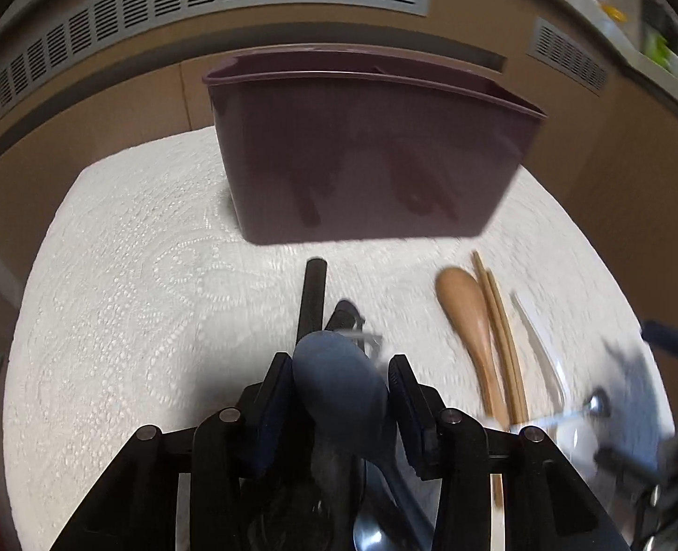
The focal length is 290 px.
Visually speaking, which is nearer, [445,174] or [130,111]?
[445,174]

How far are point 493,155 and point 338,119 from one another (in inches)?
3.53

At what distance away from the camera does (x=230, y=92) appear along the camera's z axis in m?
0.10

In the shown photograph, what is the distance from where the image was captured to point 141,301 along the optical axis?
14.1 cm

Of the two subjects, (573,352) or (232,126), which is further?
(573,352)

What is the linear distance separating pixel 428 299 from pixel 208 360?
122 millimetres

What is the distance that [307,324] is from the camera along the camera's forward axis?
14.0 centimetres

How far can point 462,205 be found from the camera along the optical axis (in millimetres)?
165

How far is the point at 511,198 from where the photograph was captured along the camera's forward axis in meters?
0.23

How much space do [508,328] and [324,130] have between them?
0.472 ft

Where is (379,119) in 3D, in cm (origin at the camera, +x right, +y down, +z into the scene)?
(1.8, -7.0, 11.5)

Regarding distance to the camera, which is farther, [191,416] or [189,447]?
[191,416]

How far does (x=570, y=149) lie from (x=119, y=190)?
794 mm

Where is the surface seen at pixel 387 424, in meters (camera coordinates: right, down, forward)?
(0.018, 0.056, 0.097)

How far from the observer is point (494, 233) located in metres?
0.20

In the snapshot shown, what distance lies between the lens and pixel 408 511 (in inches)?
3.41

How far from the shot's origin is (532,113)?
0.365 feet
